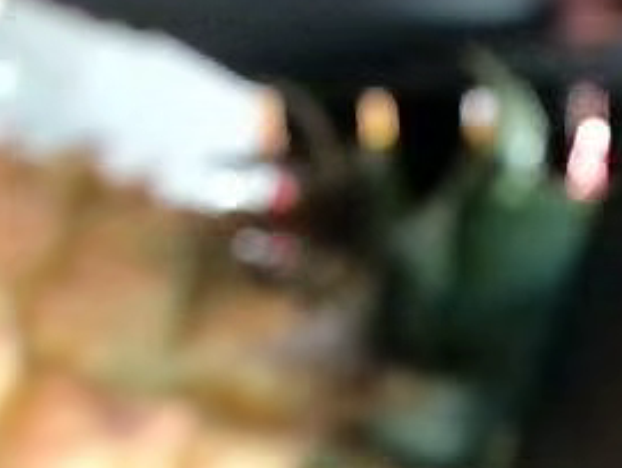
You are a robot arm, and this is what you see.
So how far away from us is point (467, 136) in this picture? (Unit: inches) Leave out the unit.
3.5
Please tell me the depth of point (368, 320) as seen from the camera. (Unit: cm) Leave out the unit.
10.2
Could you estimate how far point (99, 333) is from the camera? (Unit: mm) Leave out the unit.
102
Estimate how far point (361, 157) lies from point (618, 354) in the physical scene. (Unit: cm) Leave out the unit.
5.4
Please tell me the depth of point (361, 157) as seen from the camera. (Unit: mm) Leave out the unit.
102
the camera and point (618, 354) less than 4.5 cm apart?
No
